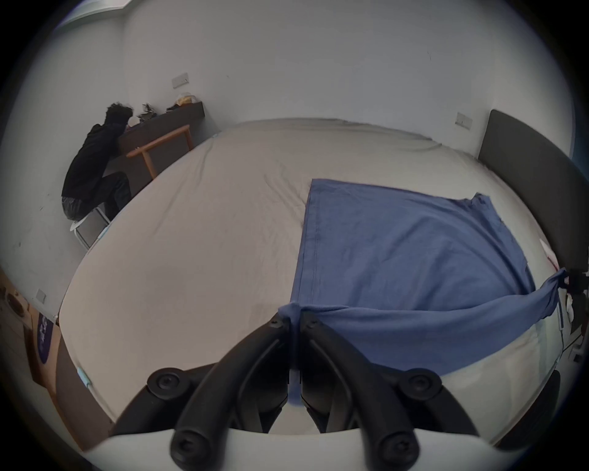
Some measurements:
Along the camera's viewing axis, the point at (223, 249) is 28.3 centimeters out.
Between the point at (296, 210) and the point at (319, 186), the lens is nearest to the point at (296, 210).
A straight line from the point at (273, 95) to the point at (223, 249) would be 117.4 centimeters long.
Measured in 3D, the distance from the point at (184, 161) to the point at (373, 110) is 116.6 centimeters.
